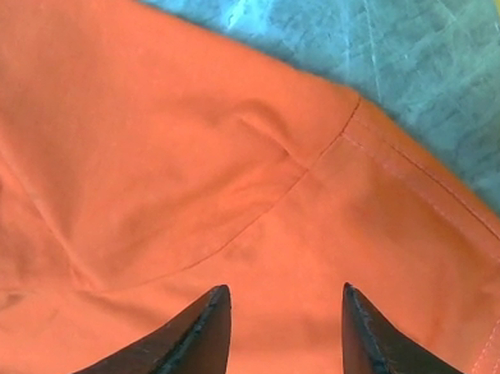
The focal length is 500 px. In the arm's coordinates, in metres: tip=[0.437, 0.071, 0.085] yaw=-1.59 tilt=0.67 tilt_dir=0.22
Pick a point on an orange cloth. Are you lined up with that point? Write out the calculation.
Orange cloth: pixel (131, 162)
Where the gripper would land if it went straight down: (321, 243)
Gap right in the image: about -0.086 m
Gap up in the image: about 0.033 m
Image right, in the arm's axes = (cos(yaw), sin(yaw)) = (cos(-1.59), sin(-1.59)) = (-0.019, -1.000)
Image up, in the arm's axes = (-sin(yaw), cos(yaw)) = (1.000, -0.019)
Move = gap right * image right + gap up * image up = -0.086 * (-0.019, -1.000) + 0.033 * (1.000, -0.019) = (0.035, 0.085) m
New position = tip + move = (0.437, 0.071) + (0.035, 0.085) = (0.472, 0.156) m
Distance to move = sqrt(0.035^2 + 0.085^2) = 0.092 m
Lined up (within 0.02 m)? 0.092 >= 0.02, so no
